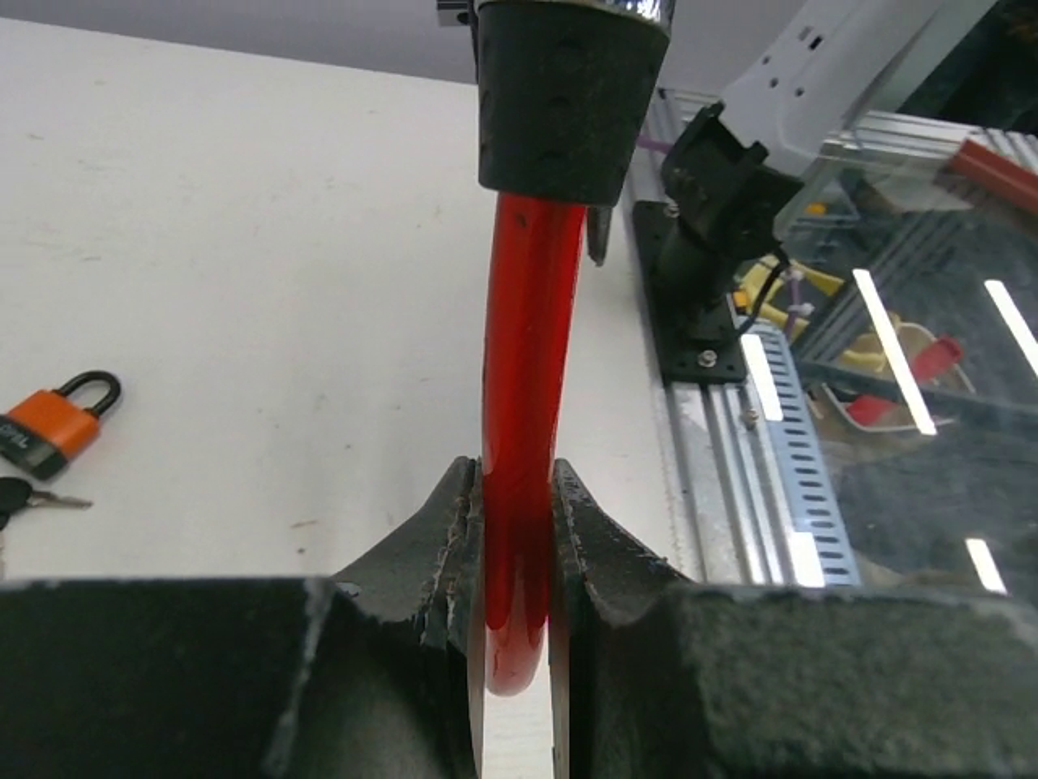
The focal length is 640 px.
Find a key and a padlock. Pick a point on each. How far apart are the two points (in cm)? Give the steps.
Key: at (20, 495), depth ≈ 35.1 cm
Padlock: at (44, 430), depth ≈ 35.9 cm
Offset in the image plane ≈ 3.7 cm
Depth offset = 35.9 − 35.1 = 0.8 cm
Straight-line distance = √(offset in the image plane² + depth offset²) = √(3.7² + 0.8²) = 3.8 cm
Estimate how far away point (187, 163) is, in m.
0.52
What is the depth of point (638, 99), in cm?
7.7
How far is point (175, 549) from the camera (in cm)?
35.6
